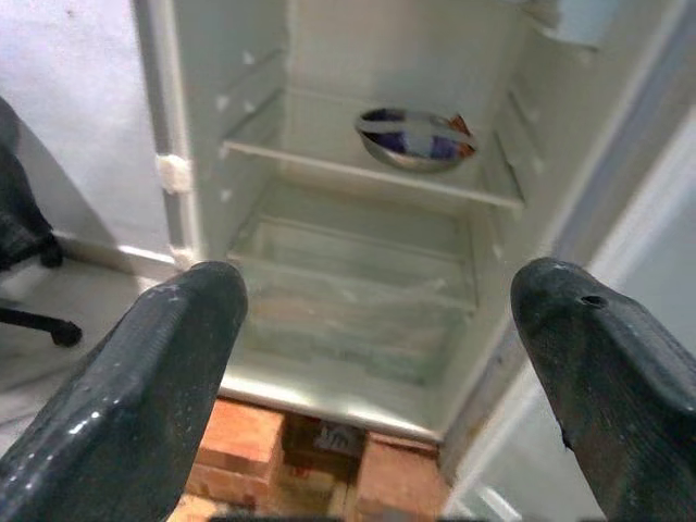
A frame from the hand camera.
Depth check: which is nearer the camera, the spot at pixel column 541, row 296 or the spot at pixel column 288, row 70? The spot at pixel column 541, row 296
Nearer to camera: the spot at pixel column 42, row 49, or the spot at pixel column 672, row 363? The spot at pixel column 672, row 363
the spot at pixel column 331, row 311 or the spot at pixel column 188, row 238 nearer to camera The spot at pixel column 188, row 238
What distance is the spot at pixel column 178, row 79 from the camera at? 41.6 centimetres
